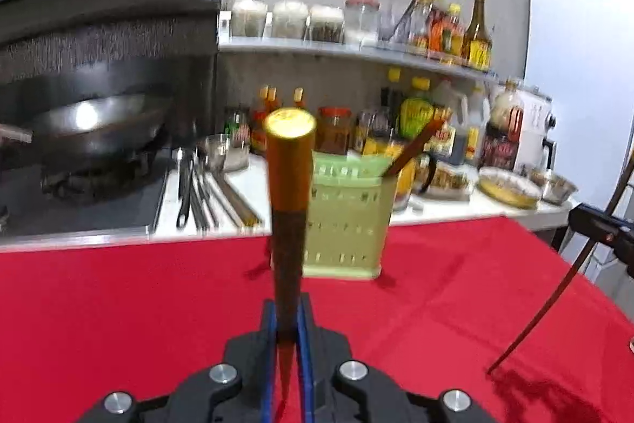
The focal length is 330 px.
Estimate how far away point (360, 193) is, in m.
0.35
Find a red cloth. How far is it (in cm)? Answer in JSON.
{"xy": [38, 333], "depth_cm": 27.4}
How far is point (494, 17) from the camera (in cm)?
79.5
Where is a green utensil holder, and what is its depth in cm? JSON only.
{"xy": [351, 202], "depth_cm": 36.0}
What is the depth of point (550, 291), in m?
0.38
